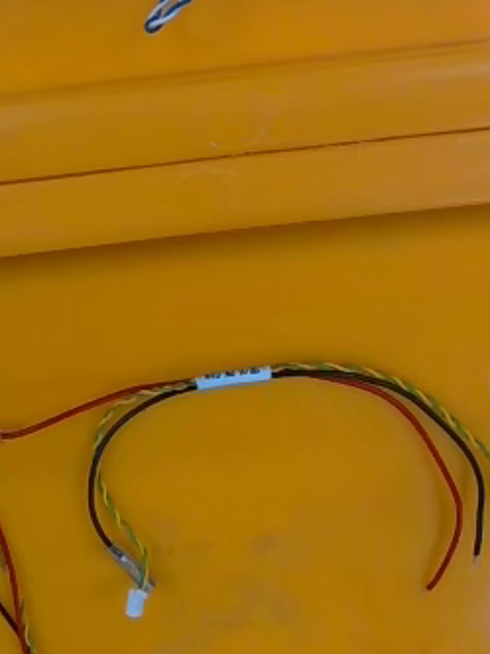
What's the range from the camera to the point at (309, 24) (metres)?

0.225 metres.

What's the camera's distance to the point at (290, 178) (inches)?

6.7 inches.

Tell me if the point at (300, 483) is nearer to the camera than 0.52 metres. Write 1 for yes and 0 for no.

1

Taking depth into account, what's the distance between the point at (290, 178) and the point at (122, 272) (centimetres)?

8.1 centimetres.

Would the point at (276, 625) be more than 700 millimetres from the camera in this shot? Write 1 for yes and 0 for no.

0

